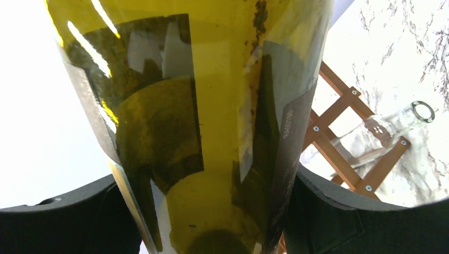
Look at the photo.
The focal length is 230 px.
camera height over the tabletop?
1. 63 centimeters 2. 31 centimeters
2
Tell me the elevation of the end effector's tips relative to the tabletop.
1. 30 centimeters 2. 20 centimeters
1
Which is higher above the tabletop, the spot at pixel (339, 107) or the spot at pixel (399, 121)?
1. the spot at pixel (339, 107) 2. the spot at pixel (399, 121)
1
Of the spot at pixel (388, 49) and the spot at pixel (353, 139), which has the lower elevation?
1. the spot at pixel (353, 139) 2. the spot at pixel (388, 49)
2
